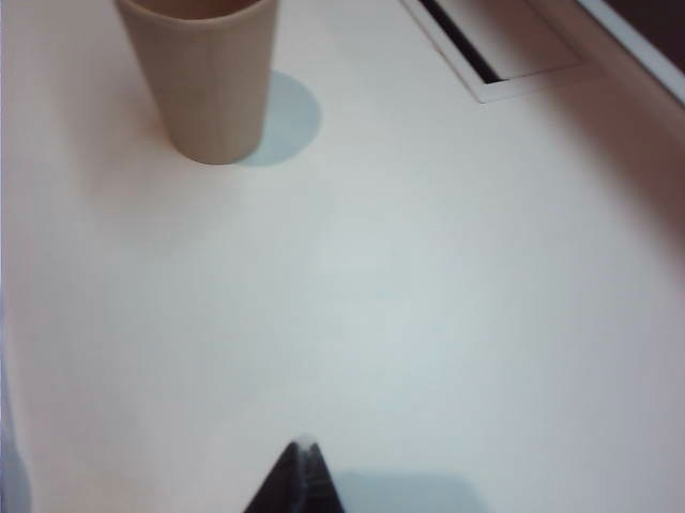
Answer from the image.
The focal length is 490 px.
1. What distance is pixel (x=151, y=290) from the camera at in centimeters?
About 22.7 centimeters
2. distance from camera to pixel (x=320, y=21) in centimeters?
About 35.3 centimeters
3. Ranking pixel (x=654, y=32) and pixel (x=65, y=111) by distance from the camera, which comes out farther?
Pixel (x=654, y=32)
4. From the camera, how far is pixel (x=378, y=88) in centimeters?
About 32.5 centimeters
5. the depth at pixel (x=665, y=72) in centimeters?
About 37.4 centimeters
